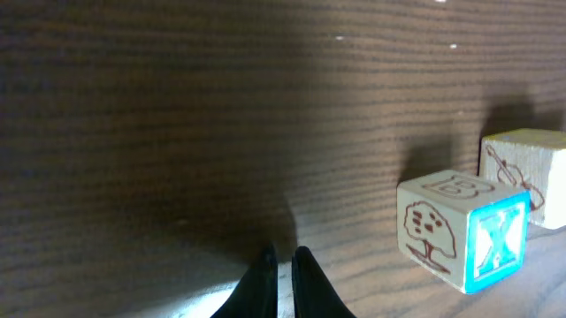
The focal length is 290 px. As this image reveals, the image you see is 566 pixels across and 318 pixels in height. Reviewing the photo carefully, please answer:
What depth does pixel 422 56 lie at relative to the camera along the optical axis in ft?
0.343

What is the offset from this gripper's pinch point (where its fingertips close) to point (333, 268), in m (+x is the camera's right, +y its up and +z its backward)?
(0.019, -0.008, -0.014)

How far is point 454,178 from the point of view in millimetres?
109

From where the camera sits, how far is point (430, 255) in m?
0.101

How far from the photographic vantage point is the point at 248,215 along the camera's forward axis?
92 millimetres

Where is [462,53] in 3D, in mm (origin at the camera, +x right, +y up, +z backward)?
(70, 42, -112)

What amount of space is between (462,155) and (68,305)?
0.148 meters

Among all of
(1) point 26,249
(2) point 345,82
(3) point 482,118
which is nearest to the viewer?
(1) point 26,249

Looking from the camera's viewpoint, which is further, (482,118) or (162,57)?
(482,118)

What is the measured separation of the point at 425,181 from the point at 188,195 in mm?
86

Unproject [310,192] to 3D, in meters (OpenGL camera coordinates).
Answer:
(0.009, -0.011, -0.098)

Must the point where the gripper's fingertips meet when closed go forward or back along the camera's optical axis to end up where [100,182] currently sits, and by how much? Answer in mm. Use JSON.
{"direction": "back", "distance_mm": 21}

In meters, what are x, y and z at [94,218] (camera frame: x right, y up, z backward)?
(-0.051, -0.016, -0.075)

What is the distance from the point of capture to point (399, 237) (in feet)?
0.379

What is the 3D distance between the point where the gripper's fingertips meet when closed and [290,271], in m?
0.009

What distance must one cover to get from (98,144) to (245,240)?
5.0 centimetres

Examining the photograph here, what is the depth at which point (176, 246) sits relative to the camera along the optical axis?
8.5 centimetres

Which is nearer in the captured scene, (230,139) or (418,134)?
(230,139)

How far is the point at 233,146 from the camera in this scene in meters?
0.085

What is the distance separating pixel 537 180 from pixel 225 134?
115 millimetres

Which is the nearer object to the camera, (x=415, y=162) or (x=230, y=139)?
(x=230, y=139)

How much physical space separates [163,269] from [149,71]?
57 millimetres

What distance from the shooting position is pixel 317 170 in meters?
0.098

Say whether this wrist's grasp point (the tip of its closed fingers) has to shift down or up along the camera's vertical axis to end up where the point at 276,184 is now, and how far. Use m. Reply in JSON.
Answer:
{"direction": "up", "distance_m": 0.026}

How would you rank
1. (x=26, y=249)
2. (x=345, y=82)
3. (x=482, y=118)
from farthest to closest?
(x=482, y=118) > (x=345, y=82) > (x=26, y=249)

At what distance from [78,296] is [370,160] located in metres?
0.099

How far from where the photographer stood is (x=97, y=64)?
0.069 m
